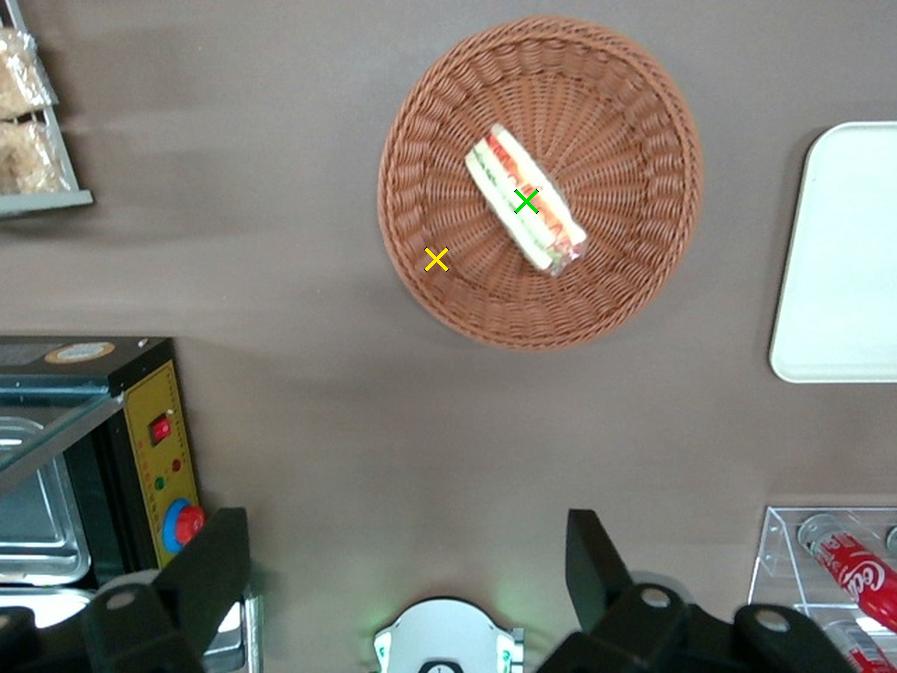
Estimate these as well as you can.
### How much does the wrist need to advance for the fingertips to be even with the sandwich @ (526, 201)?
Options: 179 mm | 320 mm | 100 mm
320 mm

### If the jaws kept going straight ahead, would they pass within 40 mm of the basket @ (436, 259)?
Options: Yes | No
No

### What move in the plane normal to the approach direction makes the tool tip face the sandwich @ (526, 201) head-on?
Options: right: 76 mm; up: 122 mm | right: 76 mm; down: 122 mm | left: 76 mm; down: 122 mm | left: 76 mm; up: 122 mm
right: 76 mm; up: 122 mm

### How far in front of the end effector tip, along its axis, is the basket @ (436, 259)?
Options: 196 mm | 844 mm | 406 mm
406 mm

